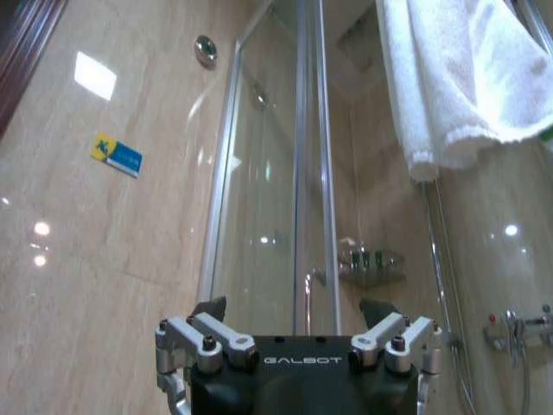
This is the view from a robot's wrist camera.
point 34,324 camera depth (cm) ... 59
depth difference (point 112,115 farther than point 28,272) (cm) ... 21
range to point 253,203 (cm) ... 83
